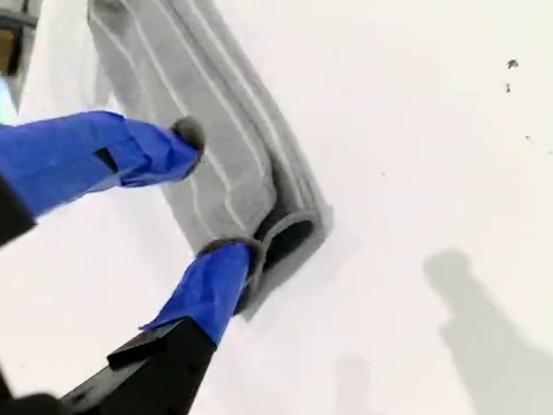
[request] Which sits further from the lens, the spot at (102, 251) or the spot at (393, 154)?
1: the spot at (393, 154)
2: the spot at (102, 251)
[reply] 2: the spot at (102, 251)
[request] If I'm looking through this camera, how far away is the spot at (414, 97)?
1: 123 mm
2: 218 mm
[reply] 2: 218 mm
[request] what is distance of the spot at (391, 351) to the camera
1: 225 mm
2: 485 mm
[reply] 1: 225 mm
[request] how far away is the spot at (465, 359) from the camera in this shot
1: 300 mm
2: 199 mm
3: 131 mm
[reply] 2: 199 mm
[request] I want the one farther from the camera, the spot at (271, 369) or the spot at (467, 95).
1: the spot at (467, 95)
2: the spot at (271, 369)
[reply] 2: the spot at (271, 369)
